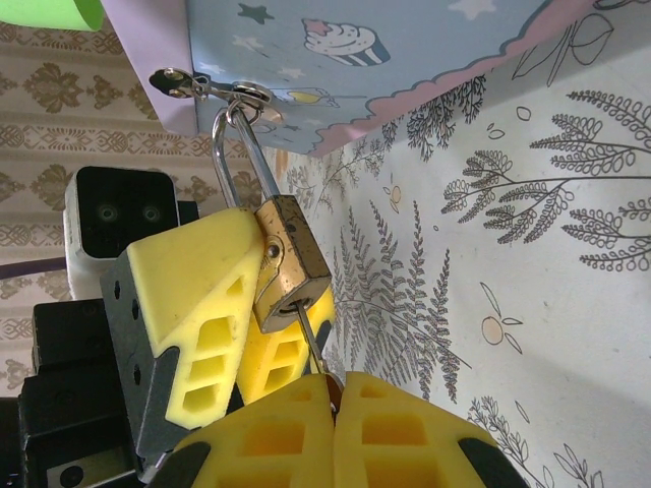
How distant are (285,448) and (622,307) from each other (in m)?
0.069

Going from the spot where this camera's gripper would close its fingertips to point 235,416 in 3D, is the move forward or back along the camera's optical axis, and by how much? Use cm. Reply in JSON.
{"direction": "back", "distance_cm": 2.2}

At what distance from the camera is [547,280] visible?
0.092m

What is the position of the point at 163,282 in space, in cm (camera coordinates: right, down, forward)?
(-4.2, 1.0, 10.1)

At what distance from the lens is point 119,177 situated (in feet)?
0.566

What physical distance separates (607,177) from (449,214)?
55mm

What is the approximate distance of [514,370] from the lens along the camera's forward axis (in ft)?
0.337

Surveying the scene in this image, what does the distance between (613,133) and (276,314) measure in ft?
0.276

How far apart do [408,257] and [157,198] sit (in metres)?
0.116

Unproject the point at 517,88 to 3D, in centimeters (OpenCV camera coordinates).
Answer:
(4.8, -3.9, 10.0)

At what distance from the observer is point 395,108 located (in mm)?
125

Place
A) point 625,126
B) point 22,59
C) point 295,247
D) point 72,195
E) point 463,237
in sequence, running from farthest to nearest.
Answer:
point 22,59 → point 72,195 → point 463,237 → point 295,247 → point 625,126

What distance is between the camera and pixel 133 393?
0.109m

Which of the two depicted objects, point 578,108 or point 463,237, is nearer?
point 578,108

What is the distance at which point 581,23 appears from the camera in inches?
3.25

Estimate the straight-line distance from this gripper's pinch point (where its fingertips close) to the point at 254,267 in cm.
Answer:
3.6

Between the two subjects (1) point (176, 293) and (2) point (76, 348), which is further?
(2) point (76, 348)

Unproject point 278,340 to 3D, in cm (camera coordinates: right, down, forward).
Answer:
(-1.5, 2.9, 11.9)

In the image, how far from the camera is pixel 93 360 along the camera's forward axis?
134 millimetres

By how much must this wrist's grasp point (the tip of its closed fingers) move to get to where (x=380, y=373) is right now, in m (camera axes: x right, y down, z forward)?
(0.023, 0.025, 0.090)

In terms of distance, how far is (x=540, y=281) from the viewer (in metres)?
0.094

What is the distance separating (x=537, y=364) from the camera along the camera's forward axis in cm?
9.5

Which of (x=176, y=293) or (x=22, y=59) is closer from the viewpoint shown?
(x=176, y=293)

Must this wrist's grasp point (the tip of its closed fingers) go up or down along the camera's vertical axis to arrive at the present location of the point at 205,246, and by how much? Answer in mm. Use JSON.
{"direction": "up", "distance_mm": 35}

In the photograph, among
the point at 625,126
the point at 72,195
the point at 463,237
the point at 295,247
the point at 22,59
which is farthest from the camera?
the point at 22,59

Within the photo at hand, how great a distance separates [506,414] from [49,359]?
0.140 m

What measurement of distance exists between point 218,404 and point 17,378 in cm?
67.1
